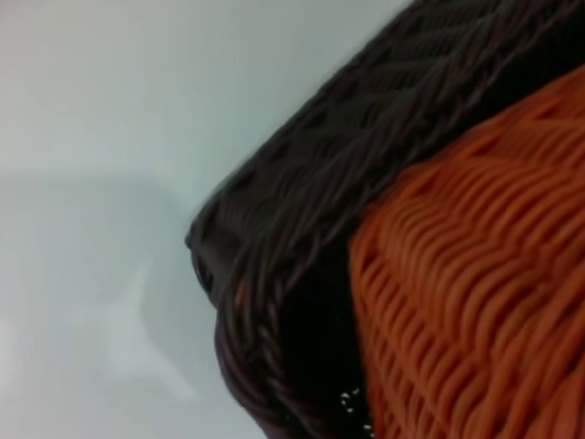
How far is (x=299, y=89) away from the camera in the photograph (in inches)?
10.73

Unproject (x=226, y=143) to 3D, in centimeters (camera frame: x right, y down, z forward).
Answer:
(-2.6, -3.1, 26.7)

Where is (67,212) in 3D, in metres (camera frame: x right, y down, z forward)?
(-0.083, -0.003, 0.247)

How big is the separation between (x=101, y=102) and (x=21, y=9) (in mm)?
39

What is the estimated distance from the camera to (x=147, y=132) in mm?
253

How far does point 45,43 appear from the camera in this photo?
227 mm

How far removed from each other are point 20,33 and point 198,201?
8.8cm

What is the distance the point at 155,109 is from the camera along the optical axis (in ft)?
0.828

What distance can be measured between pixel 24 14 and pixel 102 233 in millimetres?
82

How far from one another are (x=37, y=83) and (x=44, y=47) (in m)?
0.012

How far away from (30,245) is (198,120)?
0.077 meters

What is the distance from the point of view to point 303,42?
0.269m

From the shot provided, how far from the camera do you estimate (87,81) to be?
0.237 meters

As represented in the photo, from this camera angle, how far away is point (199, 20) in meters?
0.251

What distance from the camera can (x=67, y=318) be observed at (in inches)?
10.03

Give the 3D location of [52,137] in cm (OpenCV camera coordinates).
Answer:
(-8.4, -2.9, 23.6)

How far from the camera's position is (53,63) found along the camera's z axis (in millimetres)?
230

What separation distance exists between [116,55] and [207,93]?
37 millimetres
